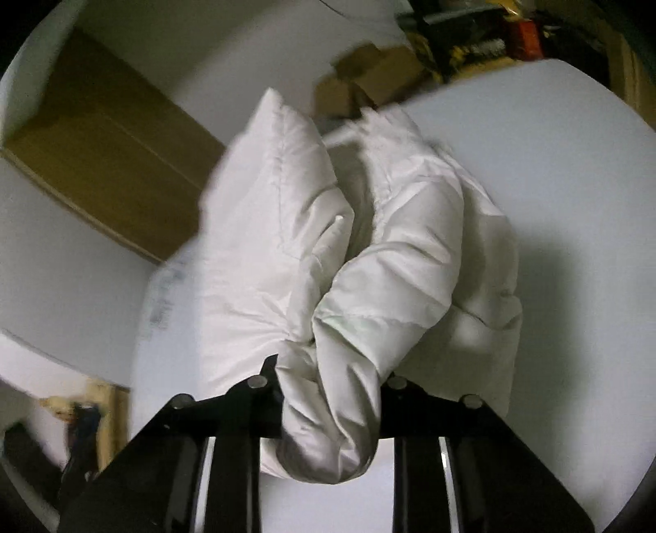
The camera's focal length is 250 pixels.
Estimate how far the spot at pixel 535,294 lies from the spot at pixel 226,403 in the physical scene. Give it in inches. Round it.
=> Approx. 9 inches.
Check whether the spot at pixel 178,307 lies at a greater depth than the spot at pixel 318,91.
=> No.
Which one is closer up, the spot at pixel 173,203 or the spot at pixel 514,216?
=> The spot at pixel 514,216.
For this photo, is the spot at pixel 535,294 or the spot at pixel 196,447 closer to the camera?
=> The spot at pixel 196,447.
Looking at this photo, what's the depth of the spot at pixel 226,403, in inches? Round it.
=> Approx. 3 inches.
